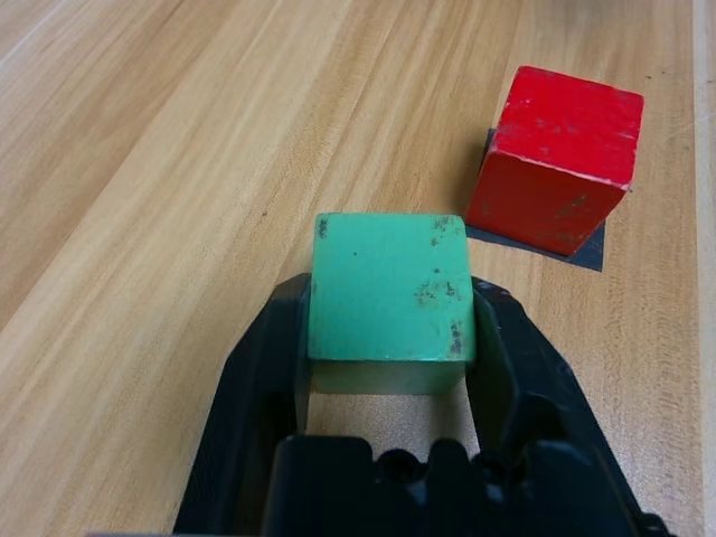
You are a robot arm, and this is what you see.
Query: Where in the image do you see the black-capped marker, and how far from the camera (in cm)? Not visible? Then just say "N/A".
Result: N/A
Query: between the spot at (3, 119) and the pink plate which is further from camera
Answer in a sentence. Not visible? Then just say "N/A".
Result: N/A
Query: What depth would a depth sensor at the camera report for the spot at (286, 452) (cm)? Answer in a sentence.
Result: It's 6.1 centimeters away.
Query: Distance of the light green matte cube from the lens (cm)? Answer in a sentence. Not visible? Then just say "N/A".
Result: That's 10.3 centimeters.
